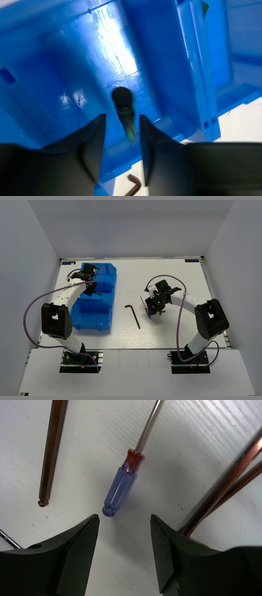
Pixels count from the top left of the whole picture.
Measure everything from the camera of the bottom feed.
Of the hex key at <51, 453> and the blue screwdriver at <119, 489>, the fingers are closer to the blue screwdriver.
